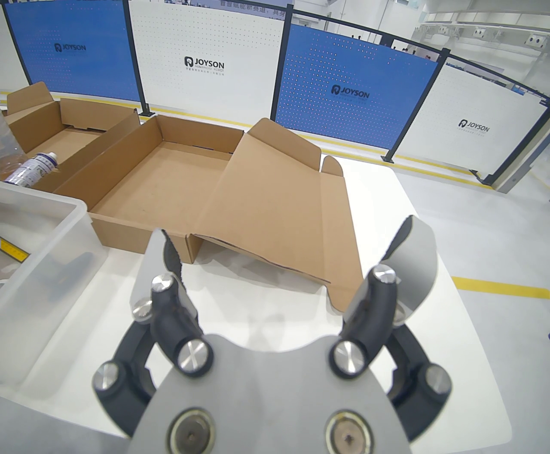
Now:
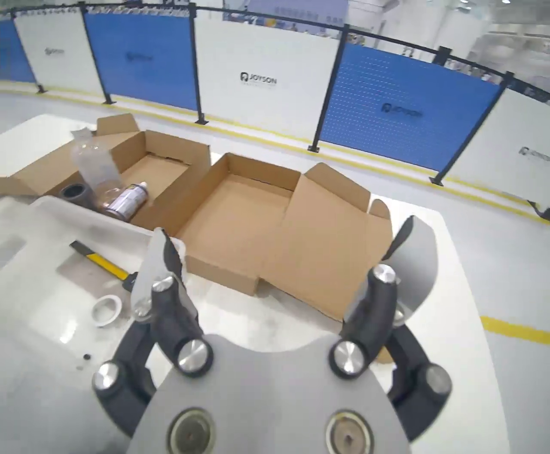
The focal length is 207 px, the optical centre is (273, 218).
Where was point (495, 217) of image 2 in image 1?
[441, 187]
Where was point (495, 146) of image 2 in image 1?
[436, 121]
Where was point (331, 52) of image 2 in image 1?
[277, 34]
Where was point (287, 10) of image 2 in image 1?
out of view
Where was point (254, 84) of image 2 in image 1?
[200, 69]
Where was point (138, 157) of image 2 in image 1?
[53, 132]
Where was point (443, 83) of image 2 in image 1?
[386, 63]
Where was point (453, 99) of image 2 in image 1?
[397, 78]
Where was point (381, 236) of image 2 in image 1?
[336, 193]
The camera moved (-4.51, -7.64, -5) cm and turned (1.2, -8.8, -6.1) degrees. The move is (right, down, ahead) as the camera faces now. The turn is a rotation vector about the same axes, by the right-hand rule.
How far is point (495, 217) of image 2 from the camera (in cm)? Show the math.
Same point in image 1: (441, 187)
Lens distortion: too large to triangulate
Depth by eye ≈ 199.0 cm
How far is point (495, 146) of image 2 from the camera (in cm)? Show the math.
Same point in image 1: (436, 121)
Lens distortion: too large to triangulate
Depth by eye ≈ 192.3 cm
